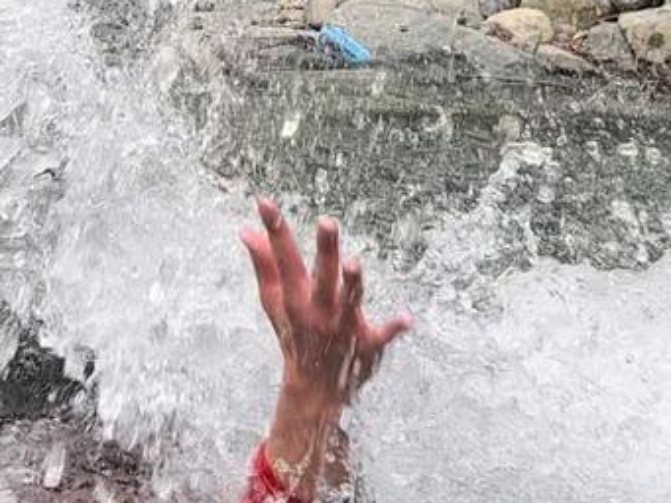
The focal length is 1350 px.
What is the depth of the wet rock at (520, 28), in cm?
669.1
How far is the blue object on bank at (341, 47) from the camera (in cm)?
671.9
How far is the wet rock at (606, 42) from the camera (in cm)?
650.8
